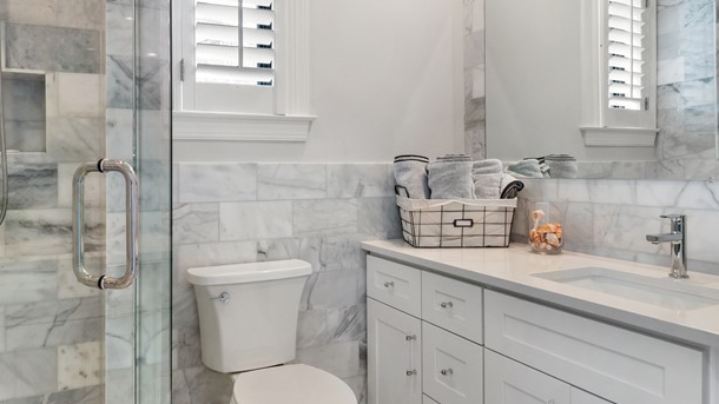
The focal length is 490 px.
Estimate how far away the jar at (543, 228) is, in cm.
182.7
